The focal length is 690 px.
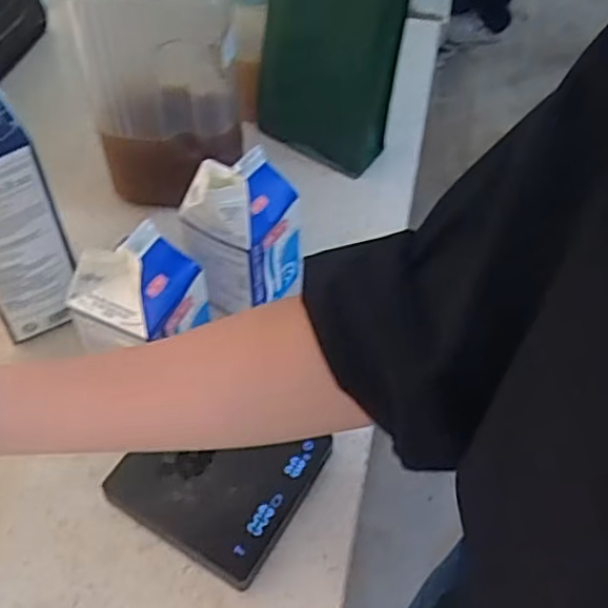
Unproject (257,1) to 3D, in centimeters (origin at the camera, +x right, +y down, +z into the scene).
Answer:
(-4.4, -28.8, 63.7)

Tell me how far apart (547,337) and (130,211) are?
49.8 cm

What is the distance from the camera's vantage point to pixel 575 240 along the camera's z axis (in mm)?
262

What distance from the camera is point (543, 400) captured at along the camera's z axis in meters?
0.29

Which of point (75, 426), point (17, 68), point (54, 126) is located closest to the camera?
point (75, 426)

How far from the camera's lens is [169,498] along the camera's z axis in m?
0.48

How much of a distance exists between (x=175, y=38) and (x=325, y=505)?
1.207ft

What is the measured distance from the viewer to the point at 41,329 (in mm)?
573

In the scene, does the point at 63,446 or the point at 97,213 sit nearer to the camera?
the point at 63,446

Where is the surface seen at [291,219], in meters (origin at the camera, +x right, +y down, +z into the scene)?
(-0.010, -0.069, 0.554)

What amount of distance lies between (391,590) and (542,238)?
43.91 inches

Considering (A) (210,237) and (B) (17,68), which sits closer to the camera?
(A) (210,237)

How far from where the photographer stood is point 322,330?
352 mm

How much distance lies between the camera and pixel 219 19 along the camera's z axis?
0.53 metres

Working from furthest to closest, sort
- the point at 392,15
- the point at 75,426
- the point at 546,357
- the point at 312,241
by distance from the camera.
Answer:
the point at 312,241 > the point at 392,15 > the point at 75,426 > the point at 546,357

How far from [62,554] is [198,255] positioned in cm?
23.9

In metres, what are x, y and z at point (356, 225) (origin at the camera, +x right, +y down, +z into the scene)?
(0.051, -0.078, 0.676)

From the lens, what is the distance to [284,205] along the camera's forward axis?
543 millimetres

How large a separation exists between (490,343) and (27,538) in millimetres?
361

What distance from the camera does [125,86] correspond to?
1.958 feet

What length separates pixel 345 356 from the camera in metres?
0.35

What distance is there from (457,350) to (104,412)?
0.18m

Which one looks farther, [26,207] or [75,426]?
[26,207]
